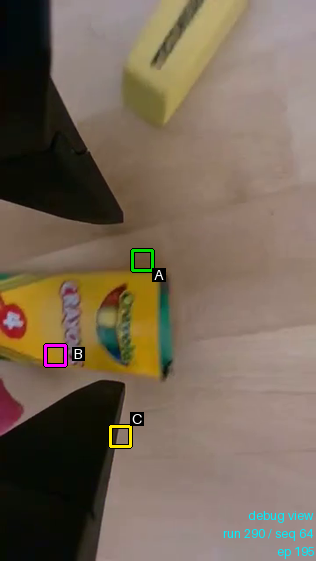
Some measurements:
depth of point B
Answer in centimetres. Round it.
10 cm
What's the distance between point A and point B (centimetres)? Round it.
5 cm
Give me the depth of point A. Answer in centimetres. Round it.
11 cm
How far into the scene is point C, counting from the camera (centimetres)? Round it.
12 cm
